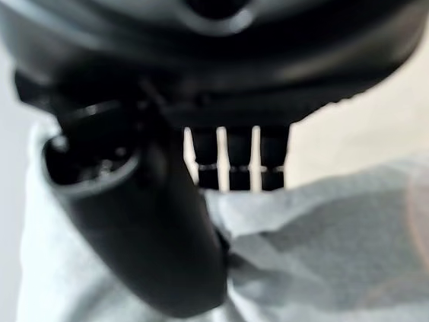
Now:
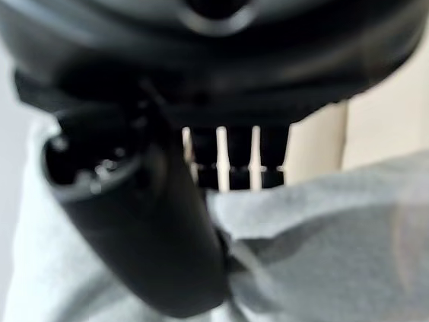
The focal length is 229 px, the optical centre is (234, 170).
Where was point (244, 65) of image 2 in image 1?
on the gripper
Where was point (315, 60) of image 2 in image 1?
on the gripper
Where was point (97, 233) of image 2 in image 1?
on the gripper
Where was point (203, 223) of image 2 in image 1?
on the gripper
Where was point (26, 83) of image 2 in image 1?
on the gripper
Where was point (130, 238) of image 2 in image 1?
on the gripper
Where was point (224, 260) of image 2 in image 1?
on the gripper
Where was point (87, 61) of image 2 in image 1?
on the gripper
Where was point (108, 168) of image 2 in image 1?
on the gripper
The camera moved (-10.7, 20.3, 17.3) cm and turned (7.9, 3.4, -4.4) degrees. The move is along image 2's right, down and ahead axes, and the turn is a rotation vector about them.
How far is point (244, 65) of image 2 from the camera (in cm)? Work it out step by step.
In image 1: it moves with the camera, so can't triangulate
Depth: about 5.0 cm
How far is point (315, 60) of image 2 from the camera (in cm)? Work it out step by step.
In image 1: it moves with the camera, so can't triangulate
Depth: about 5.0 cm
